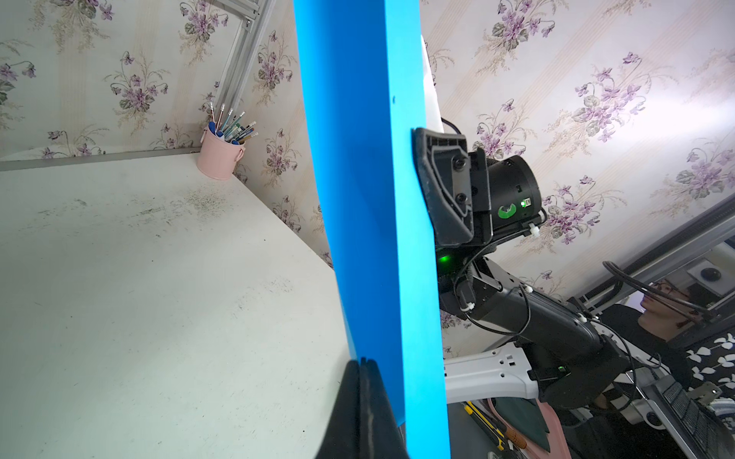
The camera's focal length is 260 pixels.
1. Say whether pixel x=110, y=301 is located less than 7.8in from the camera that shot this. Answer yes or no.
no
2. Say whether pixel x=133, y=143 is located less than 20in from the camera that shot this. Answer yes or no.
no
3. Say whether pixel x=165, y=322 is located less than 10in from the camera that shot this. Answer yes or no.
no
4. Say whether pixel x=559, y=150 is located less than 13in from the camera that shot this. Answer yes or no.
no
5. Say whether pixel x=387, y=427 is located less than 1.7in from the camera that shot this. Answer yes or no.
no
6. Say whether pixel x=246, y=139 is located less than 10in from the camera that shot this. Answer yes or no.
no
